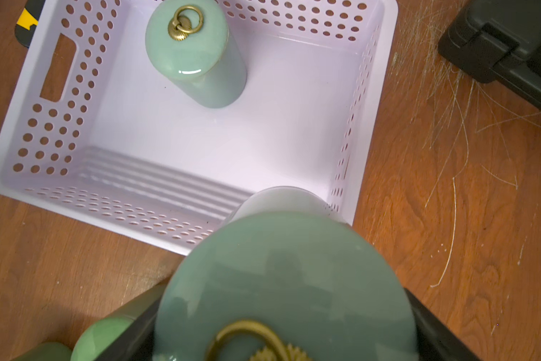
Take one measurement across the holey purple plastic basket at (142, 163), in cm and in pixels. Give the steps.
Actual span ≈ 33.7 cm
Opposite edges: (22, 68), (370, 140)
Span in the image = √((370 − 22)² + (140 − 68)²) = 355 px
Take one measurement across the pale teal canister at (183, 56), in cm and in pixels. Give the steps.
Actual span ≈ 7.4 cm
Opposite edges: (156, 68), (232, 36)
Span in the image = √((232 − 156)² + (68 − 36)²) = 82 px
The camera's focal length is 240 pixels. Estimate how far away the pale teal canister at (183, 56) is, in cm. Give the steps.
Depth = focal length × actual span / span in the image = 240 × 7.4 / 82 = 21.7 cm
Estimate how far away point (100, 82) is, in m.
0.30
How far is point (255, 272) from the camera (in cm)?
6.6
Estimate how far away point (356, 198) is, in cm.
19.6
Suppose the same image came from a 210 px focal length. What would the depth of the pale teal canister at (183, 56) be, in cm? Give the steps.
Depth = focal length × actual span / span in the image = 210 × 7.4 / 82 = 19.0 cm
